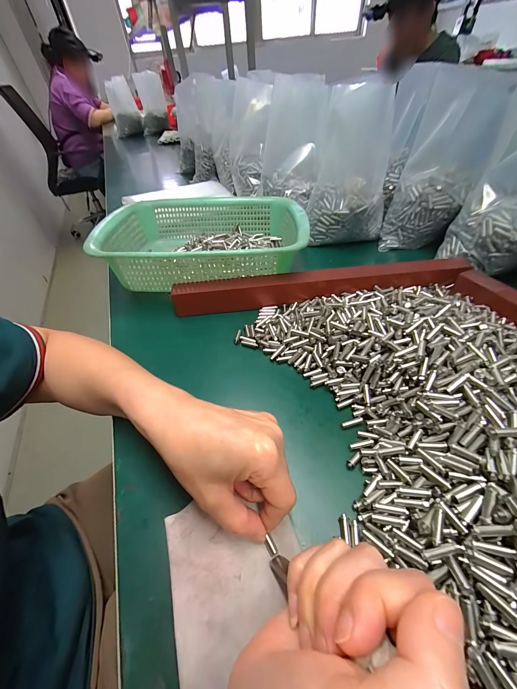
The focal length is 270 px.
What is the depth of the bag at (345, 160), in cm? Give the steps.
Edges: (358, 81), (342, 243)
Physical size ≈ 27.8 cm
Size in pixels = √((358 − 342)² + (243 − 81)²) = 163 px
Distance from the camera = focal length × physical size / size in pixels = 270 × 27.8 / 163 = 46.0 cm
